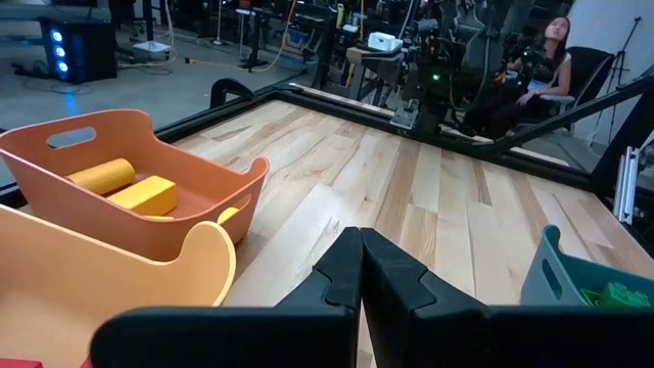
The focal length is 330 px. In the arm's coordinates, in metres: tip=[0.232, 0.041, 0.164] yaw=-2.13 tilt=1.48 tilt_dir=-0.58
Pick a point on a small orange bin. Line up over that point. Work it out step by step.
Small orange bin: pixel (215, 189)
Where the gripper would land: below the picture
Error right in the picture ≈ -0.119 m
Error up in the picture ≈ 0.243 m
Picture right, in the arm's axes = (cos(yaw), sin(yaw)) = (cos(-2.13), sin(-2.13)) = (-0.531, -0.848)
Picture up, in the arm's axes = (-sin(yaw), cos(yaw)) = (0.848, -0.531)
Move = error right × picture right + error up × picture up = -0.119 × (-0.531, -0.848) + 0.243 × (0.848, -0.531) = (0.269, -0.028) m
New position = tip + move = (0.232, 0.041) + (0.269, -0.028) = (0.501, 0.013) m
Distance to move = √(0.269² + (-0.028)²) = 0.270 m
Lined up already (within 0.02 m)? 0.270 ≥ 0.02, so no
